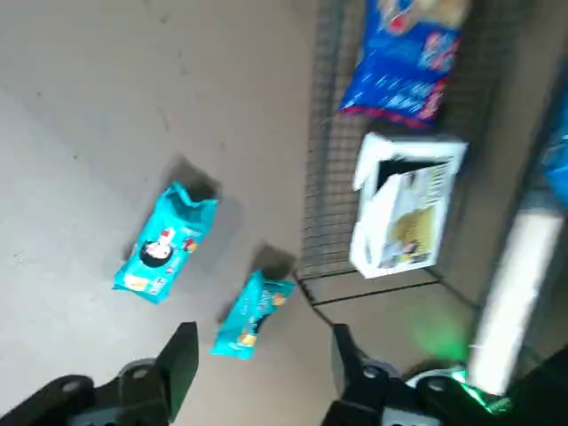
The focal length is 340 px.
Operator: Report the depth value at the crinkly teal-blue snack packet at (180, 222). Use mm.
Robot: 319
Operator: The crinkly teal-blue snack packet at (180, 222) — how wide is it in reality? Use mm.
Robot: 51
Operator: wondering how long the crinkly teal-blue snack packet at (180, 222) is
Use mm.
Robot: 110
